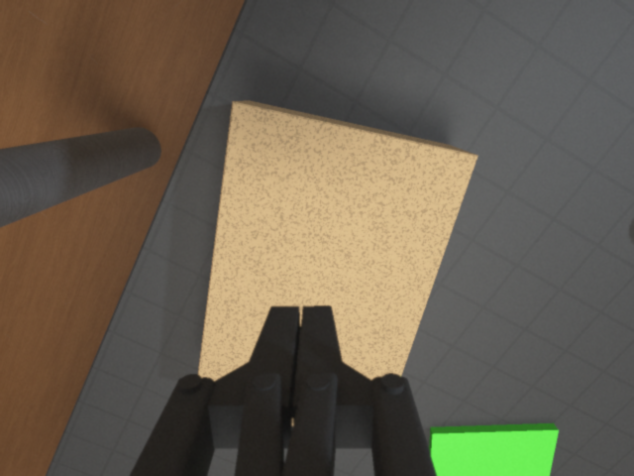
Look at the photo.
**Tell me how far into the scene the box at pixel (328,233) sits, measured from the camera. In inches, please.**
Looking through the camera, the box at pixel (328,233) is about 8.4 in away.

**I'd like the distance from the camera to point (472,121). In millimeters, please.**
The range from the camera to point (472,121) is 240 mm.

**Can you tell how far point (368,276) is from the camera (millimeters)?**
The z-distance from the camera to point (368,276) is 223 mm.

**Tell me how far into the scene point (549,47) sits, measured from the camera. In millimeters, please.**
From where the picture was taken, point (549,47) is about 225 mm away.

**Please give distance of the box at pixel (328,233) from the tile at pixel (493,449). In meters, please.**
The 3D distance between the box at pixel (328,233) and the tile at pixel (493,449) comes to 0.251 m.

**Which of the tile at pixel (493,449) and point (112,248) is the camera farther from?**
Ranking the tile at pixel (493,449) and point (112,248) by depth, the farther comes out as point (112,248).

